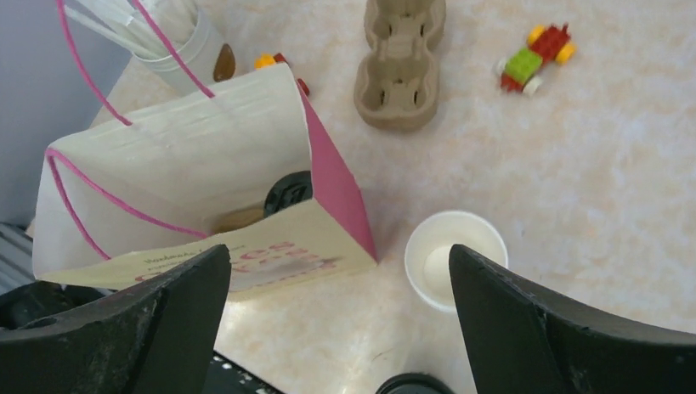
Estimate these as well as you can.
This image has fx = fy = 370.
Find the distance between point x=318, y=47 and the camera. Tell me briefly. From the viewpoint of this photo, point x=318, y=47 is 60.0cm away.
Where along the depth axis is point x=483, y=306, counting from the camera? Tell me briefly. Point x=483, y=306 appears at a camera distance of 11.1cm.
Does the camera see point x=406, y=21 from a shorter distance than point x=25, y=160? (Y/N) Y
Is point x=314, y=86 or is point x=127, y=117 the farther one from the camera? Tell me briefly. Of point x=314, y=86 and point x=127, y=117, the one with the larger depth is point x=314, y=86.
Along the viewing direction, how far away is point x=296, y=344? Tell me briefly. Relative to the camera, point x=296, y=344 sits at a depth of 47.5cm.
